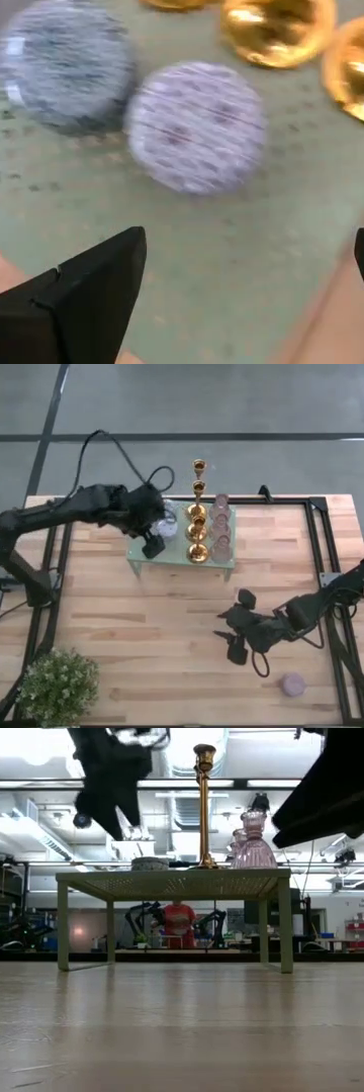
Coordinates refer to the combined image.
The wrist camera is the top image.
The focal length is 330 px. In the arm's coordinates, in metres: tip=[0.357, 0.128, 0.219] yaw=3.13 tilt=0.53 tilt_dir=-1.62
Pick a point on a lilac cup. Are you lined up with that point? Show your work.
Lilac cup: pixel (195, 126)
Going straight down, the gripper lands at: (239, 242)
Gap right in the picture ≈ -0.023 m
Gap up in the picture ≈ 0.050 m
Picture right, in the arm's axes = (cos(yaw), sin(yaw)) = (cos(3.13), sin(3.13)) = (-1.000, 0.012)
Picture up, in the arm's axes = (-sin(yaw), cos(yaw)) = (-0.012, -1.000)
Move = gap right × picture right + gap up × picture up = -0.023 × (-1.000, 0.012) + 0.050 × (-0.012, -1.000) = (0.022, -0.050) m
Target = tip + move = (0.357, 0.128) + (0.022, -0.050) = (0.379, 0.078) m
Distance to move = √(0.022² + (-0.050)²) = 0.055 m
Lined up (within 0.02 m)? 0.055 ≥ 0.02, so no
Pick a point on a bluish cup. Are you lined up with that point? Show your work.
Bluish cup: pixel (61, 72)
Going straight down, the gripper lands at: (239, 242)
Gap right in the picture ≈ -0.081 m
Gap up in the picture ≈ 0.073 m
Picture right, in the arm's axes = (cos(yaw), sin(yaw)) = (cos(3.13), sin(3.13)) = (-1.000, 0.012)
Picture up, in the arm's axes = (-sin(yaw), cos(yaw)) = (-0.012, -1.000)
Move = gap right × picture right + gap up × picture up = -0.081 × (-1.000, 0.012) + 0.073 × (-0.012, -1.000) = (0.080, -0.074) m
Target = tip + move = (0.357, 0.128) + (0.080, -0.074) = (0.437, 0.054) m
Distance to move = √(0.080² + (-0.074)²) = 0.109 m
Lined up (within 0.02 m)? 0.109 ≥ 0.02, so no
